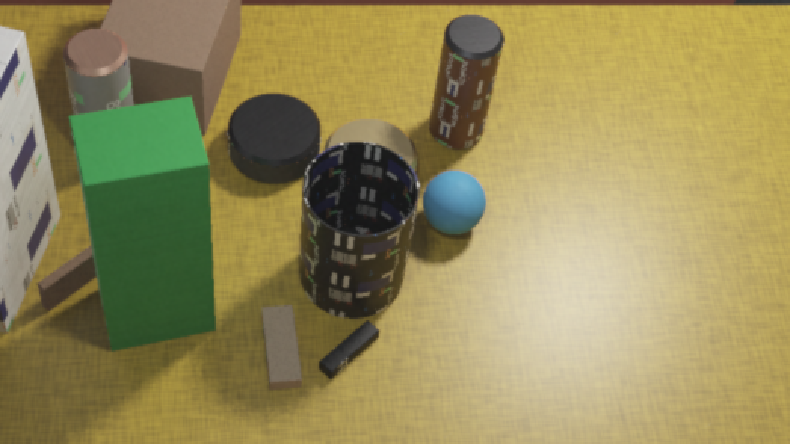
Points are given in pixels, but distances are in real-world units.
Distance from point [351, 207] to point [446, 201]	8.3 centimeters
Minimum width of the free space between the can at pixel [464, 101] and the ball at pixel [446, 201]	5.2 centimeters
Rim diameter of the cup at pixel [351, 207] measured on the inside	9.1 centimeters
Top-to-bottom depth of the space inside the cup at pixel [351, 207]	12.0 centimeters
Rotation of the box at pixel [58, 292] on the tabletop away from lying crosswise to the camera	46 degrees
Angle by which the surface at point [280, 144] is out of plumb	90 degrees
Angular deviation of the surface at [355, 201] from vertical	1 degree
